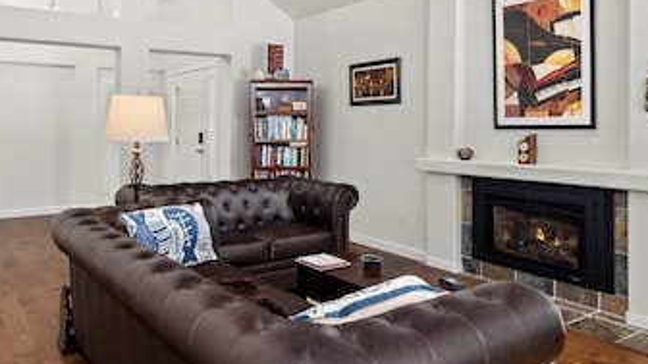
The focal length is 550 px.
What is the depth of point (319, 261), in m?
3.287
